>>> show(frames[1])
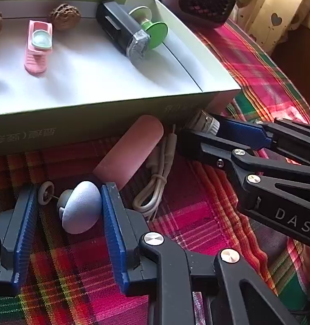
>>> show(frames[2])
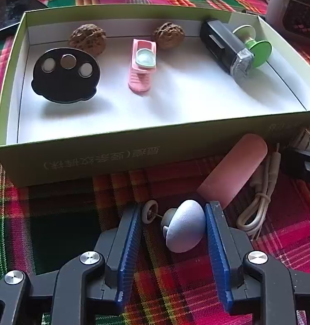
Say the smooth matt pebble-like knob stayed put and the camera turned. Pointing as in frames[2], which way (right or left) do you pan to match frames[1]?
right

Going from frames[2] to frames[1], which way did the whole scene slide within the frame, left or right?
left

